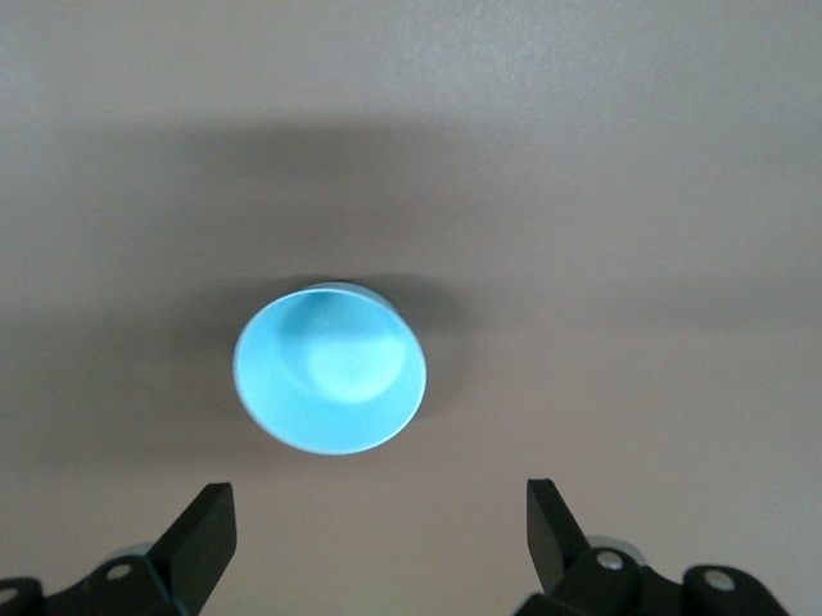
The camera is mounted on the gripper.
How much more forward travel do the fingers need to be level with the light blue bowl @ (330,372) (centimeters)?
19.6 cm.

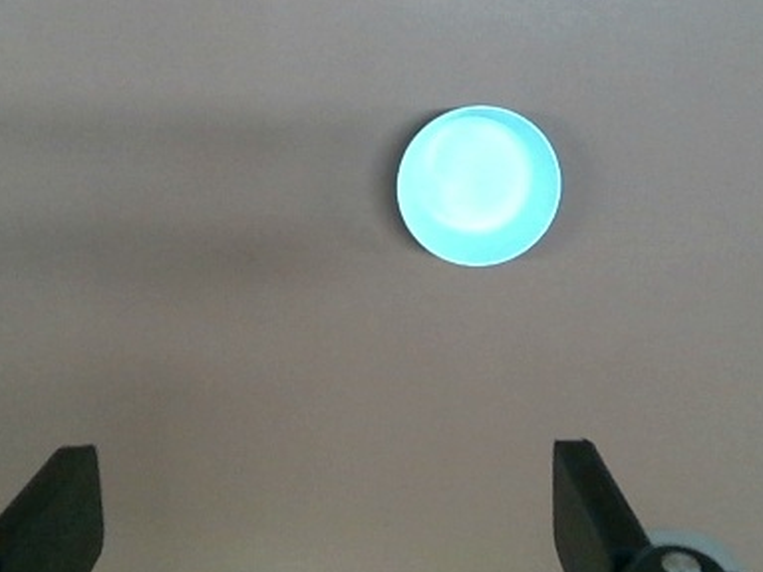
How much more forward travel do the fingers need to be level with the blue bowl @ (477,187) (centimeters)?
43.2 cm.

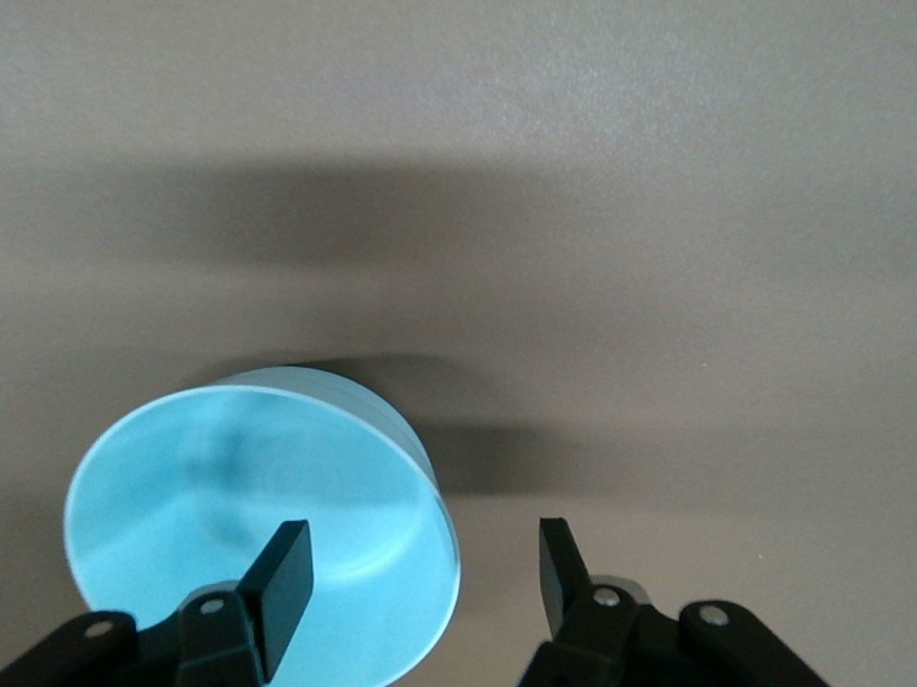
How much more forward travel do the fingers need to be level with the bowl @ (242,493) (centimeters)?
4.9 cm.

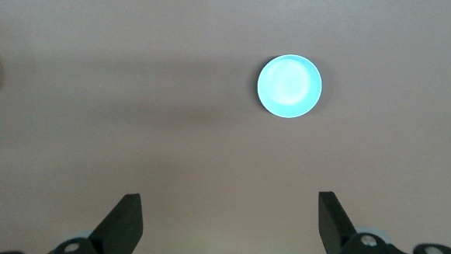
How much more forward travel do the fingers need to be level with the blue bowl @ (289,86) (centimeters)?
43.0 cm.

